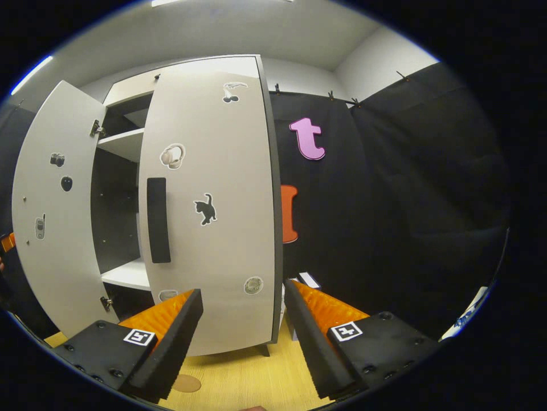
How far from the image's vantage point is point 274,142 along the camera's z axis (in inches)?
15.53

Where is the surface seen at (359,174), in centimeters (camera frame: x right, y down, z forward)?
(52.4, -20.5, 100.2)

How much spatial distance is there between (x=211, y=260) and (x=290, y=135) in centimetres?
87.6

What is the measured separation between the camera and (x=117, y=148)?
38.7 cm

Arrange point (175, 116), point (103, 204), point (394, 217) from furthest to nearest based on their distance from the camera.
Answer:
point (394, 217), point (103, 204), point (175, 116)

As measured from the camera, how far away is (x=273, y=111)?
964mm

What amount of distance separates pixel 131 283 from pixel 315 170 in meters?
0.988

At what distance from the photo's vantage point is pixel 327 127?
1.009 meters

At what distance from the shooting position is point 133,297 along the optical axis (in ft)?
1.563

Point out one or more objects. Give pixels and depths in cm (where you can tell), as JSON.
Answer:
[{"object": "black cat", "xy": [205, 208], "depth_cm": 33.8}, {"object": "dark vertical handle", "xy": [157, 220]}]

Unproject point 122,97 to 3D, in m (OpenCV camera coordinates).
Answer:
(-0.439, -0.397, 0.319)

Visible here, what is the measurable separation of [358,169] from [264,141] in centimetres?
82.2

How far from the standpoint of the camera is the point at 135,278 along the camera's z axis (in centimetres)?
38.2

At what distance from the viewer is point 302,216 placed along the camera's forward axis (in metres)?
0.929

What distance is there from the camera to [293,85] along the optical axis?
3.625 feet

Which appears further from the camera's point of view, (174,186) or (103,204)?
(103,204)

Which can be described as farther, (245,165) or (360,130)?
(360,130)

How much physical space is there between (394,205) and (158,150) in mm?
1092
